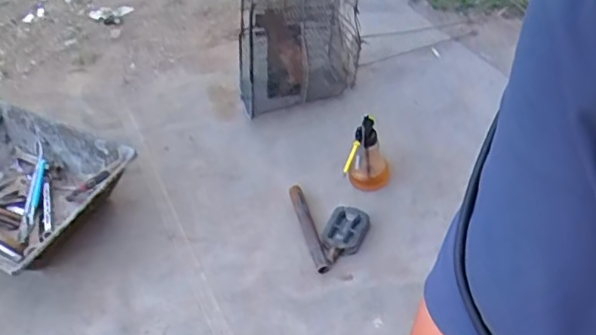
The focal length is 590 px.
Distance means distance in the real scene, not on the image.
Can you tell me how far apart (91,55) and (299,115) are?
2.314 feet

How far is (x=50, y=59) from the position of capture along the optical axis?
1.675 m

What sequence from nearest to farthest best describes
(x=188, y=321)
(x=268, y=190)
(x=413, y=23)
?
(x=188, y=321) < (x=268, y=190) < (x=413, y=23)

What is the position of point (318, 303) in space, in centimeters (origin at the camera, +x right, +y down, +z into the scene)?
(3.5, 22.7, 97.3)

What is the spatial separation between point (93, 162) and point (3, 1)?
1.059 meters

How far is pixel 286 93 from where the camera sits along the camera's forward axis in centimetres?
122.2

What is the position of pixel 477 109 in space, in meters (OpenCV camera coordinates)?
(0.361, -0.118, 1.180)

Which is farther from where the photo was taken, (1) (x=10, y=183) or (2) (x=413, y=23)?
(2) (x=413, y=23)

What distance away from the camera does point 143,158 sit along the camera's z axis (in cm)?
124.4

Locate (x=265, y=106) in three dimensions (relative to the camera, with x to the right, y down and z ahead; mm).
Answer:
(-69, -128, 1231)

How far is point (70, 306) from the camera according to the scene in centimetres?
103.7

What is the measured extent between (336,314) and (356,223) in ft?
0.571

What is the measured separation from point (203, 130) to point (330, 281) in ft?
1.597

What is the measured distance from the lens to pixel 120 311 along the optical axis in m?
1.027

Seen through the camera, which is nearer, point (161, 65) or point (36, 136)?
point (36, 136)

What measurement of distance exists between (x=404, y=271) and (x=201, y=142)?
0.534 meters

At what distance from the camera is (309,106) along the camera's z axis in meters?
1.259

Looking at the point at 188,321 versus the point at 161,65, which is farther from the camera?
the point at 161,65

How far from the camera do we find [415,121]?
1.163 m

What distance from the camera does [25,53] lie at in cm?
168.8

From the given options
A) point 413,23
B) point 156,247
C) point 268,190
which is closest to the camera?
point 156,247

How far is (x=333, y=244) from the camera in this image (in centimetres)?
102.0

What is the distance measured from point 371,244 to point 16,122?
2.755ft
